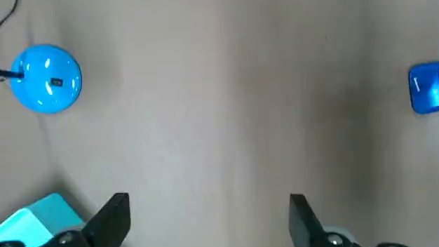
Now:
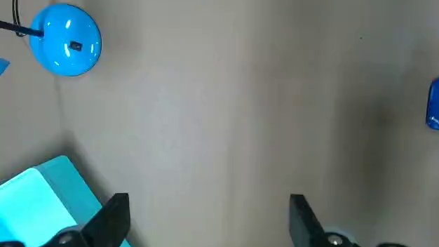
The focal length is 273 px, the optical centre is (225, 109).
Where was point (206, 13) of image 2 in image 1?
[179, 35]
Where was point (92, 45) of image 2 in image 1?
[72, 80]
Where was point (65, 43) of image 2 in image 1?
[46, 82]
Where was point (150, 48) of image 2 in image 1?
[129, 75]
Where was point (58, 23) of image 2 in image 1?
[38, 63]
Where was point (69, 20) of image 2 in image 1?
[48, 59]
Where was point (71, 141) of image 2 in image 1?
[61, 177]
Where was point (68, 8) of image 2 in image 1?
[46, 48]
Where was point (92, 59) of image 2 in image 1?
[74, 94]
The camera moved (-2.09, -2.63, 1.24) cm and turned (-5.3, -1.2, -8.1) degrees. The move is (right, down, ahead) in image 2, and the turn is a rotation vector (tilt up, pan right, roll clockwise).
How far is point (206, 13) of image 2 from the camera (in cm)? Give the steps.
Match in image 1: (179, 35)
Lens distortion: small
Corrected for the turn = (179, 35) rotated by (5.3, 1.2, 8.1) degrees = (196, 2)
Parallax in y = 2 - 13 = -11 px
Pixels from centre = 2 - 109 = -107 px
Depth = (focal length * move down - pixels from centre * move ahead) / parallax = (273 * (-2.63) - (-107) * 1.24) / (-11) = (-717.99 - (-132.68)) / (-11) = -585.31 / (-11) = 53.2 cm
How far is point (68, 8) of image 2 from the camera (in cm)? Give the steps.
Match in image 1: (46, 48)
Lens distortion: small
Corrected for the turn = (46, 48) rotated by (5.3, 1.2, 8.1) degrees = (61, -3)
Parallax in y = -3 - 8 = -11 px
Pixels from centre = -3 - 109 = -112 px
Depth = (focal length * move down - pixels from centre * move ahead) / parallax = (273 * (-2.63) - (-112) * 1.24) / (-11) = (-717.99 - (-138.88)) / (-11) = -579.11 / (-11) = 52.6 cm
